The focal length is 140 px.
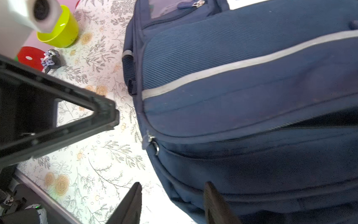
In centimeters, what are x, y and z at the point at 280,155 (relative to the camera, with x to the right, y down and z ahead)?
(8.4, 3.4, 12.1)

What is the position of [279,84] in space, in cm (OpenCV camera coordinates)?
(8.5, -2.2, 12.3)

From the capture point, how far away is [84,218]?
264 mm

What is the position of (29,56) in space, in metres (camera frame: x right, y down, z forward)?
(-0.470, -0.164, 0.419)

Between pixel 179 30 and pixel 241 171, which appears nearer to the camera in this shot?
pixel 241 171

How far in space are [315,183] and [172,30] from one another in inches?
7.47

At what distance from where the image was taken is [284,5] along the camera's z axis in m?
0.159

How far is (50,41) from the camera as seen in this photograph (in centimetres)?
34.8

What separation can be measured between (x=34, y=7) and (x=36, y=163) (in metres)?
0.376

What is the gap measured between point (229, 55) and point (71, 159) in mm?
363

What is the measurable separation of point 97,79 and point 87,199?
25.0cm

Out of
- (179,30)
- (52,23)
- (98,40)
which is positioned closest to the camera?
(52,23)

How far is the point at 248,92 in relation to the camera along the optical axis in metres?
0.122

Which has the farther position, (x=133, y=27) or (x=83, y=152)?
(x=83, y=152)

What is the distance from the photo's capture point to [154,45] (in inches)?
6.30

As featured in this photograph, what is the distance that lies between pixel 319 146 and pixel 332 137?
0.037 feet

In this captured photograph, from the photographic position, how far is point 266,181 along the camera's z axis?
0.399 feet

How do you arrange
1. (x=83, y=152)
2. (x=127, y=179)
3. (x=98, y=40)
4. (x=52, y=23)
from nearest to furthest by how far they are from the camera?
1. (x=52, y=23)
2. (x=127, y=179)
3. (x=83, y=152)
4. (x=98, y=40)

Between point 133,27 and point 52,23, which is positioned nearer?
point 52,23

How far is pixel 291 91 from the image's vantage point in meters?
0.119

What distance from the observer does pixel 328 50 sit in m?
0.130

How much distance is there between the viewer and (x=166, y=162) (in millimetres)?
138

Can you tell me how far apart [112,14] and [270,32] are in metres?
0.416
